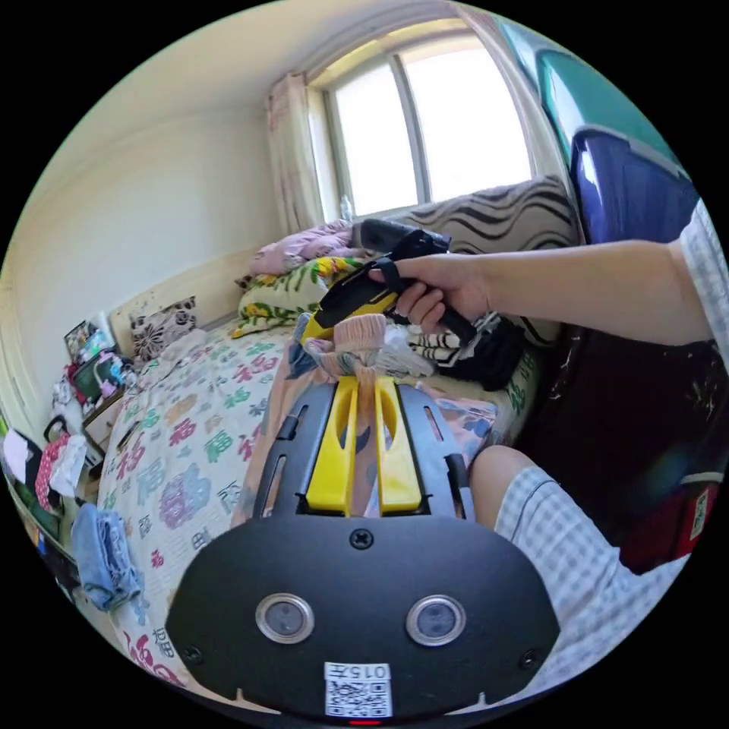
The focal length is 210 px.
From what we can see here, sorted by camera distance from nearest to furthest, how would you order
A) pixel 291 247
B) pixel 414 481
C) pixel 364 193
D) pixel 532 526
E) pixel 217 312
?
pixel 414 481
pixel 532 526
pixel 291 247
pixel 364 193
pixel 217 312

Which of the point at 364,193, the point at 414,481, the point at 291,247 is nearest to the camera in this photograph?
the point at 414,481

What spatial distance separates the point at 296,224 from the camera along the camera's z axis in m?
1.645

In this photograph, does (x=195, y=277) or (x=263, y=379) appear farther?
(x=195, y=277)

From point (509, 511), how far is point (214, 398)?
992 mm

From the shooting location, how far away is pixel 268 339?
1.179 meters

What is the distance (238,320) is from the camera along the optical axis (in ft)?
5.673

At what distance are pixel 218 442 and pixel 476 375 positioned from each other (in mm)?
806

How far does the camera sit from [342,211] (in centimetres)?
147.4

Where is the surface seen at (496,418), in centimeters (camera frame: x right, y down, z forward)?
(33.6, 12.7, 49.8)

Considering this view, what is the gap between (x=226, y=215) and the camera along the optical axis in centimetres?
150.9

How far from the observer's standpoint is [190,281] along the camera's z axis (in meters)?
1.459

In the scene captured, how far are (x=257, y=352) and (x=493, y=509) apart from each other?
114.9cm

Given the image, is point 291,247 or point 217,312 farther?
point 217,312

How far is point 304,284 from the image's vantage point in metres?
1.143

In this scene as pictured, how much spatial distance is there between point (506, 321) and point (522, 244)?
31.2cm

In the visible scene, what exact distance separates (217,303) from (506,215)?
229.2 cm

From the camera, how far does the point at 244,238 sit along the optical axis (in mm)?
1746

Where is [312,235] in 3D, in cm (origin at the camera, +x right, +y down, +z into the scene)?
(-37.2, -88.8, 120.7)

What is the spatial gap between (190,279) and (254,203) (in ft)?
3.492

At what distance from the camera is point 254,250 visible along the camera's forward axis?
1.859m

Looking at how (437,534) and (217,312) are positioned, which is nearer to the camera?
(437,534)

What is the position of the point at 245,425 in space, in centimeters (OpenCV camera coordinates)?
(-38.4, 17.1, 58.8)
